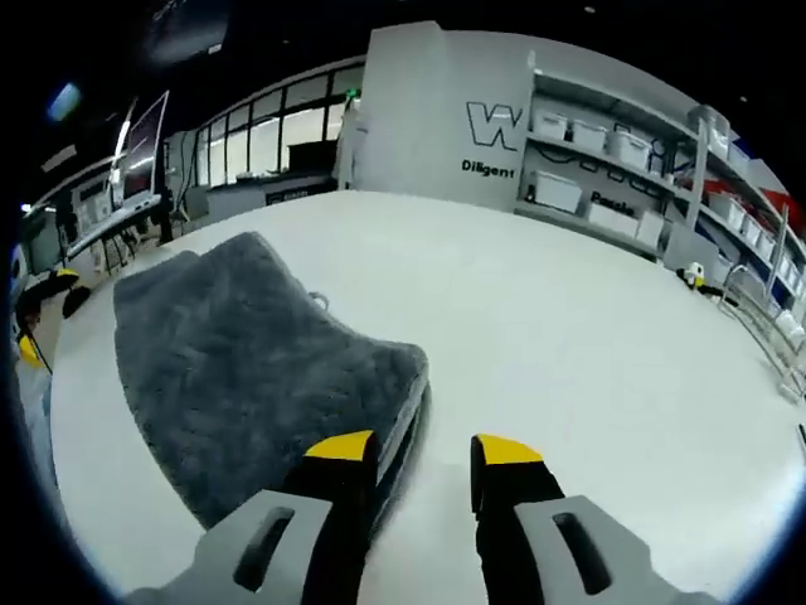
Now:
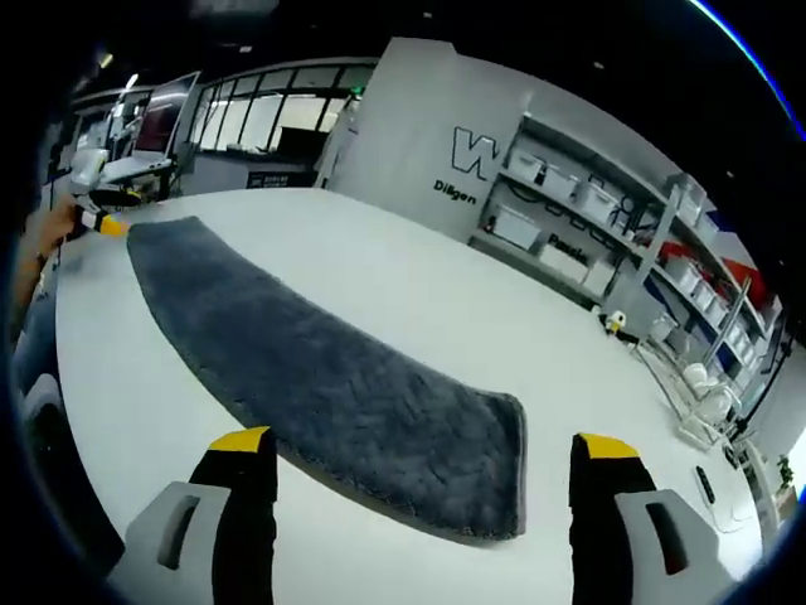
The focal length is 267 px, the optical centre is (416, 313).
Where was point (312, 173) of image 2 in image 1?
[332, 181]
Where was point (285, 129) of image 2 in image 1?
[292, 147]
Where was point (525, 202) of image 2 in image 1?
[558, 164]
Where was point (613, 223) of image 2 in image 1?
[650, 169]
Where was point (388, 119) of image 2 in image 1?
[395, 110]
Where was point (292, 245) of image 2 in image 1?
[332, 254]
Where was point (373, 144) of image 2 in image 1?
[387, 138]
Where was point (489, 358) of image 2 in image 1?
[641, 361]
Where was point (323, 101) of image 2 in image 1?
[322, 111]
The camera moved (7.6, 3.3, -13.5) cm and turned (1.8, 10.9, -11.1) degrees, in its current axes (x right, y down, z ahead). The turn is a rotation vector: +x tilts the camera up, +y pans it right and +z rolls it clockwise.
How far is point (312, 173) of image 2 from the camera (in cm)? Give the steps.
Same point in image 1: (332, 181)
Lens distortion: too large to triangulate
Estimated depth ≈ 238.0 cm
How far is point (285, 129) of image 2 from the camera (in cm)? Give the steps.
Same point in image 1: (292, 147)
Lens distortion: too large to triangulate
Estimated depth ≈ 295.6 cm
